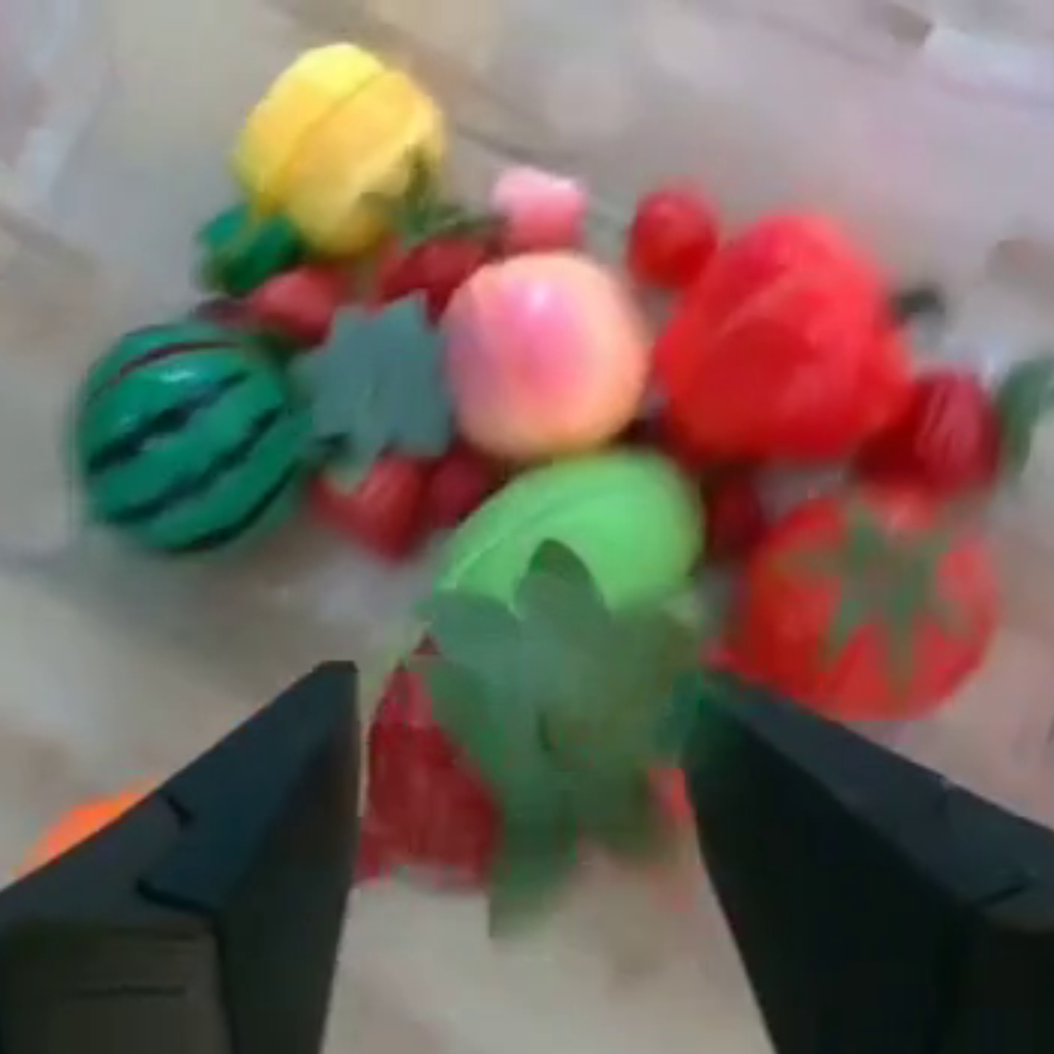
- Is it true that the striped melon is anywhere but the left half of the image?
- no
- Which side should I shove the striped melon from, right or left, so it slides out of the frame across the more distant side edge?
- left
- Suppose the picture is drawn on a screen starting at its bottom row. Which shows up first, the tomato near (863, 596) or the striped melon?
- the tomato
